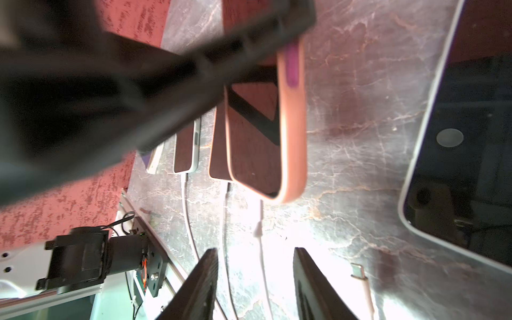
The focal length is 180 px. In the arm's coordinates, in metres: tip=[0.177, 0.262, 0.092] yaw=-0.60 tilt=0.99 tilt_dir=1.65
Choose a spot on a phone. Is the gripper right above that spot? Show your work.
Phone: pixel (187, 167)
Spot straight below the gripper: (320, 240)
Error right in the image ≈ -0.221 m
Error up in the image ≈ 0.084 m
Image right, in the arm's axes = (cos(yaw), sin(yaw)) = (cos(-0.60), sin(-0.60)) = (0.825, -0.565)
Image up, in the arm's axes = (-sin(yaw), cos(yaw)) = (0.565, 0.825)
Move = error right · image right + error up · image up = -0.221 · (0.825, -0.565) + 0.084 · (0.565, 0.825) = (-0.135, 0.194) m
Target = tip + move = (0.177, 0.262) + (-0.135, 0.194) = (0.042, 0.456) m
Length of the move = √((-0.135)² + 0.194²) = 0.236 m
Lined up (within 0.02 m)? 0.236 ≥ 0.02, so no
